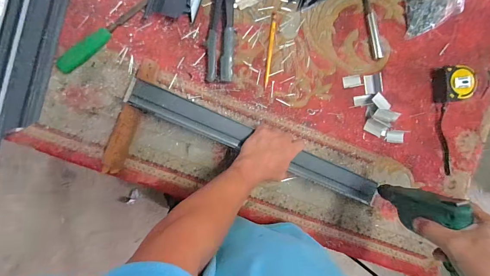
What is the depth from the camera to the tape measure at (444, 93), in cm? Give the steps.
Edge pixels: (449, 65), (449, 175)
Actual span across the view ≈ 23.8 cm
Apparent span = 175 − 65 = 110 px
Focal length ≈ 290 px
Depth = focal length × actual span ÷ apparent span = 290 × 23.8 ÷ 110 = 62.7 cm
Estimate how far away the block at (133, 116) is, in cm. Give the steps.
Edge pixels: (152, 60), (108, 173)
Actual span across the view ≈ 22.6 cm
Apparent span = √((152 − 108)² + (173 − 60)²) = 121 px
Depth = focal length × actual span ÷ apparent span = 290 × 22.6 ÷ 121 = 54.2 cm
